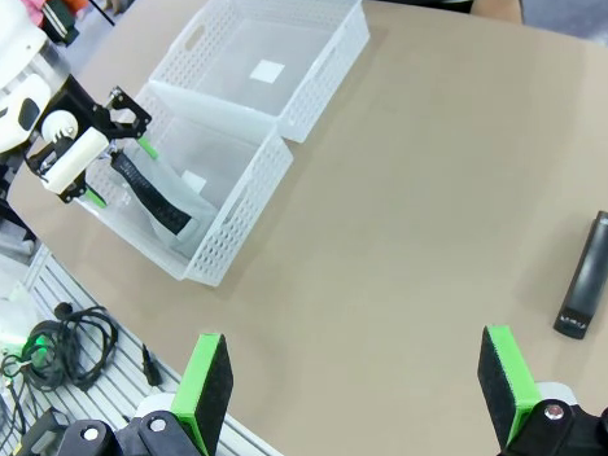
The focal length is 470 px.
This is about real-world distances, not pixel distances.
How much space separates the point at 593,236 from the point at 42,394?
99.0cm

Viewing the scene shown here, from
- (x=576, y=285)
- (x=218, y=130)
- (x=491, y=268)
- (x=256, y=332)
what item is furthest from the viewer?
(x=218, y=130)

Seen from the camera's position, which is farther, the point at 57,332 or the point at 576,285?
the point at 57,332

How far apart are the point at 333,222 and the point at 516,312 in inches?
9.05

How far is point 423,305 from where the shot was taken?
1.519 feet

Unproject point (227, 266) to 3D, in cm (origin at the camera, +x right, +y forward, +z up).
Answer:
(-9.5, 58.0, -4.8)

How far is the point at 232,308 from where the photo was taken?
1.836 feet

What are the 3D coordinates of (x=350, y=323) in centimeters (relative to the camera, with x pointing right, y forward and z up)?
(4.8, 49.0, -10.1)

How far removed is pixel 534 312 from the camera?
41.1 centimetres

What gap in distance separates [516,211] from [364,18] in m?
0.33

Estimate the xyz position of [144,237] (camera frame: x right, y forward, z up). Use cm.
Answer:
(-22.0, 62.4, -1.4)

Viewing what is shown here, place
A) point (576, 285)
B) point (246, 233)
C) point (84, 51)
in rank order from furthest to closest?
point (84, 51) → point (246, 233) → point (576, 285)

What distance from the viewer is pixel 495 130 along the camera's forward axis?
1.632 feet

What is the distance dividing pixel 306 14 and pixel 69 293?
0.72 m

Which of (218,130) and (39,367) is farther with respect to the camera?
(39,367)

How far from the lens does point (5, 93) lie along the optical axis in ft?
1.29

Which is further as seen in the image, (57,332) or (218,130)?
(57,332)

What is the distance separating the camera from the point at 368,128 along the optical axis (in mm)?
573

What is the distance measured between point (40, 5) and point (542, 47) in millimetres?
1782

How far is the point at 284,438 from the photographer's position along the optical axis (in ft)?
1.55

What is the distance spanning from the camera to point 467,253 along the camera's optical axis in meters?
0.46

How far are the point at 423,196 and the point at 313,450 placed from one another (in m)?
0.30

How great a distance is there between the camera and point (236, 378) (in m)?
0.52
